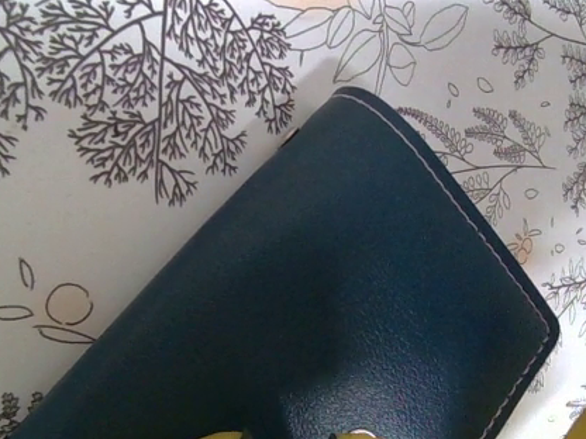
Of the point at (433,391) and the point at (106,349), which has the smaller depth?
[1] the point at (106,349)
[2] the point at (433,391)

1

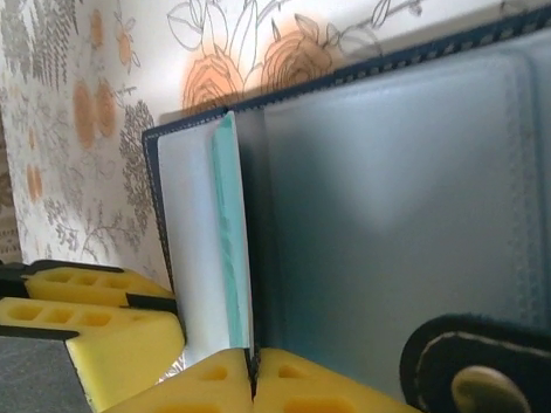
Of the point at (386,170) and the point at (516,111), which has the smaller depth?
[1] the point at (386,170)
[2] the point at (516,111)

2

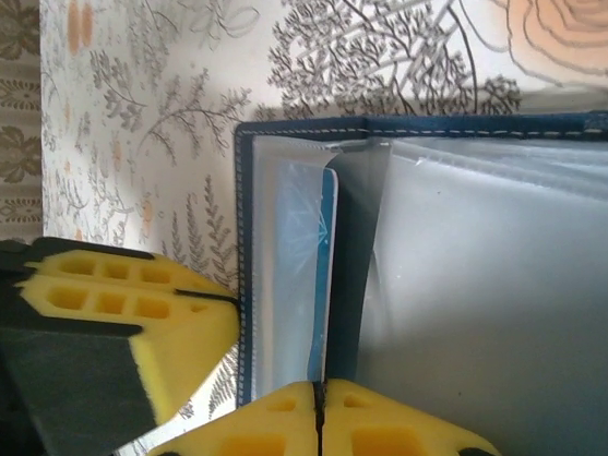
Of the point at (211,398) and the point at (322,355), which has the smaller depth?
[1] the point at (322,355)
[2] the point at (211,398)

1

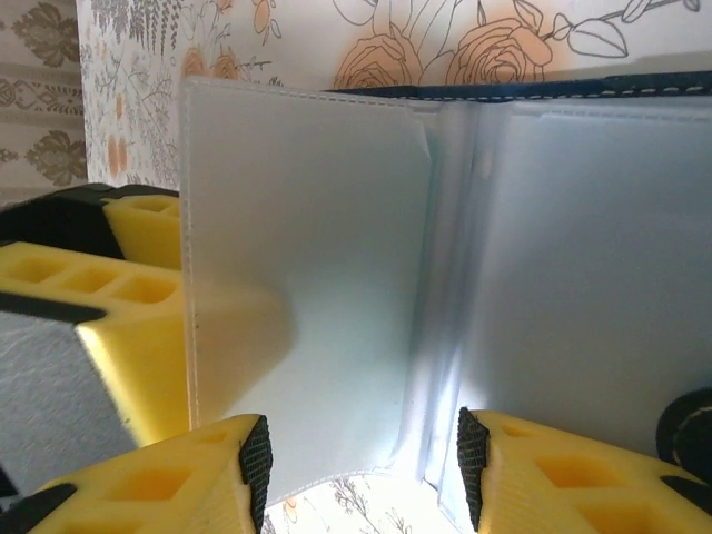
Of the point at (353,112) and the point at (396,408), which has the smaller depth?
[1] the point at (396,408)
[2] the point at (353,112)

2

